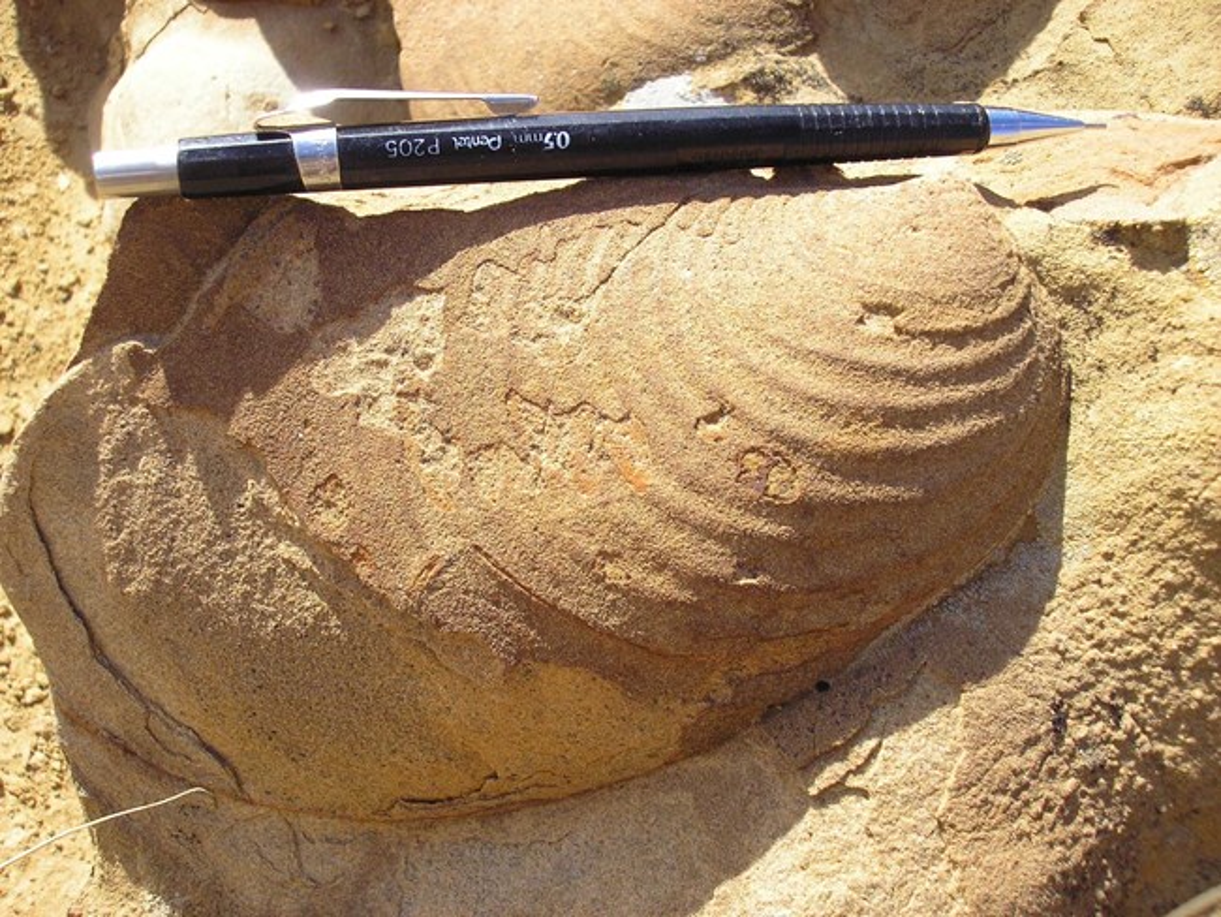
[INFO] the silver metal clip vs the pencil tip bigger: The silver metal clip
